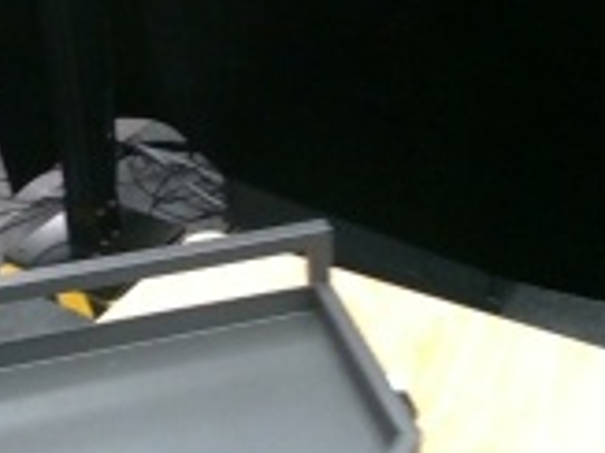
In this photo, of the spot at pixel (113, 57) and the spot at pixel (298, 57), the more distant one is the spot at pixel (113, 57).
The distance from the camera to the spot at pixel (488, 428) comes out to 2.0 ft.
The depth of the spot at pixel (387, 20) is 4.0 ft.
